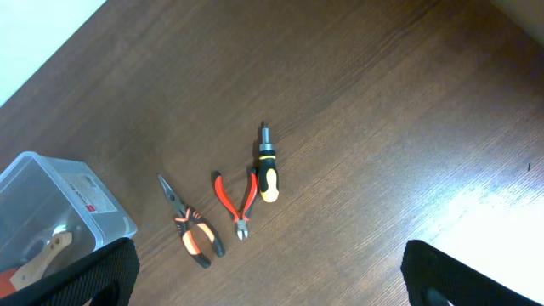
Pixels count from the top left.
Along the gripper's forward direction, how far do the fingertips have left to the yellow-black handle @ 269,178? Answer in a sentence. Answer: The approach-axis offset between the TCP and the yellow-black handle @ 269,178 is 27.7 cm.
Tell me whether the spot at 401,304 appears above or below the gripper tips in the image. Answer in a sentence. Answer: In the image, the spot at 401,304 is below the gripper tips.
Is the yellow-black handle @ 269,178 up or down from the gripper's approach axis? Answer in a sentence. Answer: In the end effector's frame, the vertical direction toward the yellow-black handle @ 269,178 is down.
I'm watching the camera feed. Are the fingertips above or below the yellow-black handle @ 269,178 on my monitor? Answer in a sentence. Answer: In the image, the fingertips are below the yellow-black handle @ 269,178.
